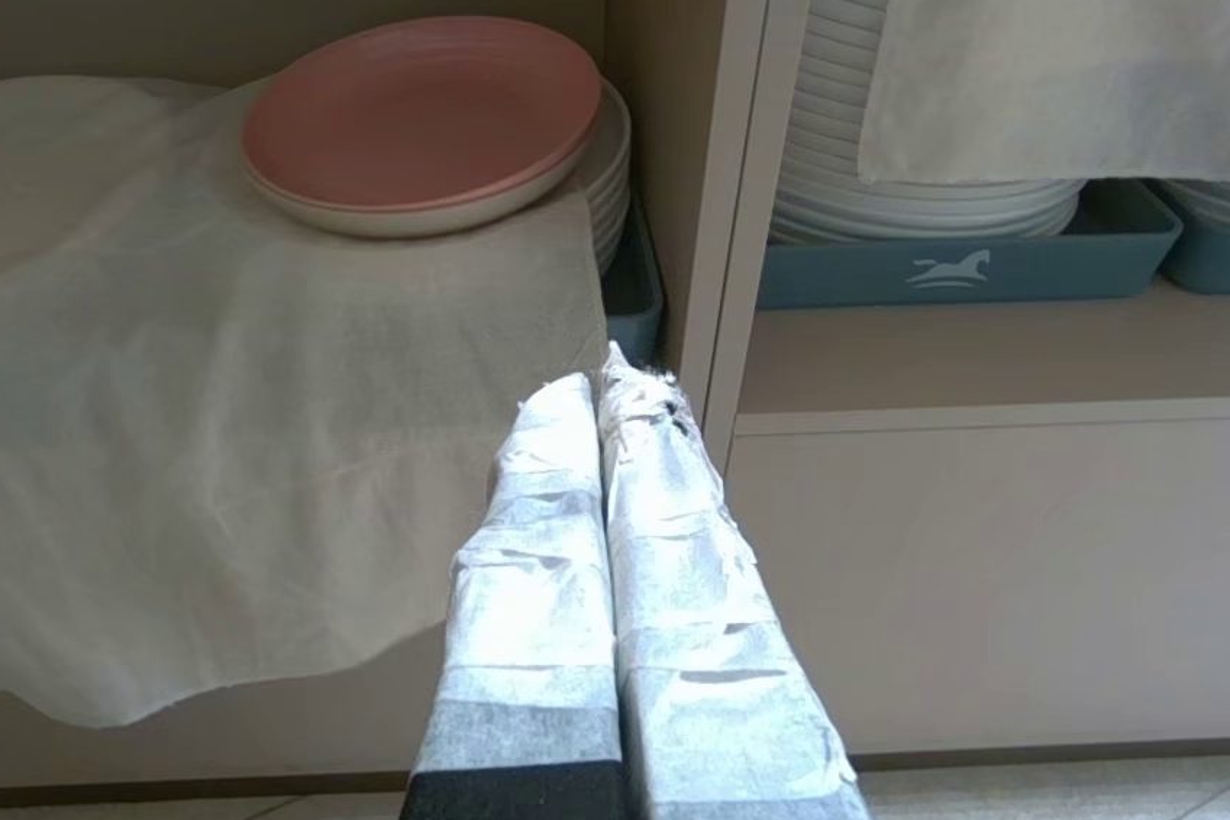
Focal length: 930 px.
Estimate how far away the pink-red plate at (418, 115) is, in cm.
49.3
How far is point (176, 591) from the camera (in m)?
0.506
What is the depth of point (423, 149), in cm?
49.9
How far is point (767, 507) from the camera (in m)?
0.503
